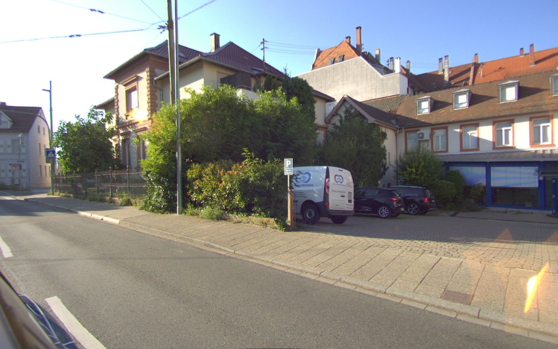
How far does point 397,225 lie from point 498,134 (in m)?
18.0

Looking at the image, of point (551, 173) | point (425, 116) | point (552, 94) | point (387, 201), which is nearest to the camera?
point (387, 201)

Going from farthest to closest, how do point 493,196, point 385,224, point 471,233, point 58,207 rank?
point 493,196 > point 58,207 > point 385,224 > point 471,233

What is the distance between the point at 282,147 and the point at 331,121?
13.6 m

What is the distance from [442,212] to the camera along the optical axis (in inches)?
777

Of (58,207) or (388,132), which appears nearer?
(58,207)

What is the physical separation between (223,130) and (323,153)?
7276 millimetres

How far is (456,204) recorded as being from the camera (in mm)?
20360

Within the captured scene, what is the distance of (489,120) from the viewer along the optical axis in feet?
72.7

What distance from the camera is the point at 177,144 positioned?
9955mm

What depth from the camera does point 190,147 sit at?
34.2ft

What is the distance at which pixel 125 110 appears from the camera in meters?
20.8

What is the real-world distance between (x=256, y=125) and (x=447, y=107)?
21.3 meters

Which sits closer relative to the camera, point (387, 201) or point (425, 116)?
point (387, 201)

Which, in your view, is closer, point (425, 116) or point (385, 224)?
point (385, 224)

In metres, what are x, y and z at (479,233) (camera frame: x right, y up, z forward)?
(5.99, -1.72, 8.46)

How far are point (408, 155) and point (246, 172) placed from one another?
2201 cm

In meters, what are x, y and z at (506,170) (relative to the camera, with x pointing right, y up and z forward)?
(14.90, 0.20, 18.61)

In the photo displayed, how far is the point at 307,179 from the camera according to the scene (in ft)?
29.7

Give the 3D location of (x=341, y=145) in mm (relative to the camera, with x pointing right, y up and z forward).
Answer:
(4135, 1658, 17849)

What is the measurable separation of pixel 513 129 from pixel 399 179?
8884 mm

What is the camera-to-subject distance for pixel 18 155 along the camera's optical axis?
144ft

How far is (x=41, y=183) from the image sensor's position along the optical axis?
162ft
